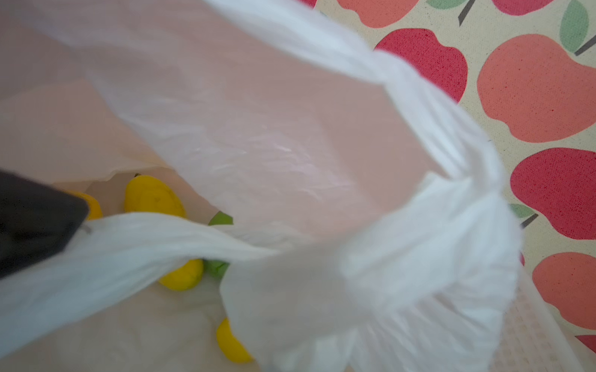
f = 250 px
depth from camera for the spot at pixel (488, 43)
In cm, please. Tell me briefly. The depth of the spot at pixel (488, 43) is 41.0 cm.
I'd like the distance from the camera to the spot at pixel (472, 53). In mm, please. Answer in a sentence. The camera sees the spot at pixel (472, 53) at a depth of 426 mm.
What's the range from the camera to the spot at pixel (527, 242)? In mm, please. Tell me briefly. The depth of the spot at pixel (527, 242) is 512 mm.
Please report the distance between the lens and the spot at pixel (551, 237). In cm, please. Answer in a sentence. Seen from the camera, the spot at pixel (551, 237) lies at a depth of 48.8 cm.
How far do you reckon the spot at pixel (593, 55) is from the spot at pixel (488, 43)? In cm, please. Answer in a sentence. The spot at pixel (488, 43) lies at a distance from the spot at pixel (593, 55) of about 13.8 cm.
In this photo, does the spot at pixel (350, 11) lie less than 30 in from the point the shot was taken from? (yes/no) Yes
